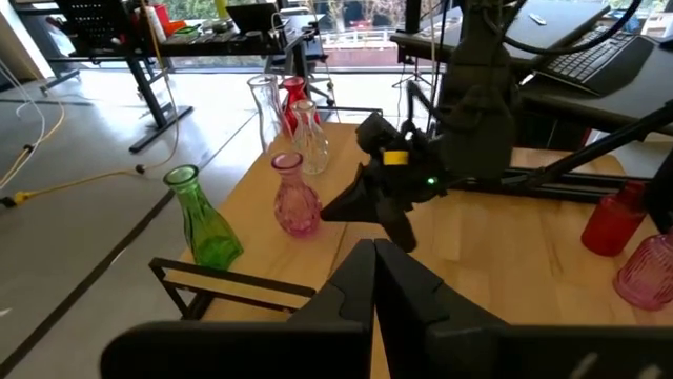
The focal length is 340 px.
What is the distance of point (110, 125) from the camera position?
3.06 metres

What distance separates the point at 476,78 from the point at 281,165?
22.8 cm

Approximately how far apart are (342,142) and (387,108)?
92.00 inches

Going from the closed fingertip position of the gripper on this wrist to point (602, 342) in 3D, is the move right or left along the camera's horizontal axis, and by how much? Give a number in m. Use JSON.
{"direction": "right", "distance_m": 0.017}

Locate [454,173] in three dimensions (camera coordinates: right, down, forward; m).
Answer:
(0.099, -0.017, 0.293)

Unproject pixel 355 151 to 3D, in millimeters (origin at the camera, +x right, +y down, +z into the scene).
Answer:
(28, -72, 589)

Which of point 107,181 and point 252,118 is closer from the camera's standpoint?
point 107,181

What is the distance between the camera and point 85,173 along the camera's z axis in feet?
8.17

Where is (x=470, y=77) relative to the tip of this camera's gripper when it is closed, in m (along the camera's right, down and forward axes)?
(0.126, -0.139, 0.242)

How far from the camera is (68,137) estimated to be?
2.95 m

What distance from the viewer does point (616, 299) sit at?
19.42 inches

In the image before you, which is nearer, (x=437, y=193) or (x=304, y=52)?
(x=437, y=193)

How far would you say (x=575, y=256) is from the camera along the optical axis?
55.7 centimetres

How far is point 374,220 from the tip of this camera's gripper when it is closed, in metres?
0.28

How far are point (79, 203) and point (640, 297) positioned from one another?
2.75 metres

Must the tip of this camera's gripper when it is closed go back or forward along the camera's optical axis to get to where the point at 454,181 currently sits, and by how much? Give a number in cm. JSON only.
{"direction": "forward", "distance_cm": 25.5}

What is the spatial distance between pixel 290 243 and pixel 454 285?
0.28 meters

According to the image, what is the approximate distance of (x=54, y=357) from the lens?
4.552 ft

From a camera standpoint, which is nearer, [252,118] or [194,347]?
[194,347]

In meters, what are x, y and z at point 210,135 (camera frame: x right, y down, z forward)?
(-1.053, -0.471, 2.775)

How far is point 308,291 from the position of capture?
13.41 inches

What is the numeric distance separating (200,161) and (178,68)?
1.94 m

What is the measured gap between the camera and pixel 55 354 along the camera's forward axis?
1395mm

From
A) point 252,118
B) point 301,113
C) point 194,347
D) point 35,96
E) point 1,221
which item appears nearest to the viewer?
point 194,347

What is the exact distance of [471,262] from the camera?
566mm

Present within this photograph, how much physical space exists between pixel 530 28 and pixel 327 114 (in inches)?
77.98

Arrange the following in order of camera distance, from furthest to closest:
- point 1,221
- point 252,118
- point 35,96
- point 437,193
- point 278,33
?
1. point 35,96
2. point 252,118
3. point 1,221
4. point 278,33
5. point 437,193
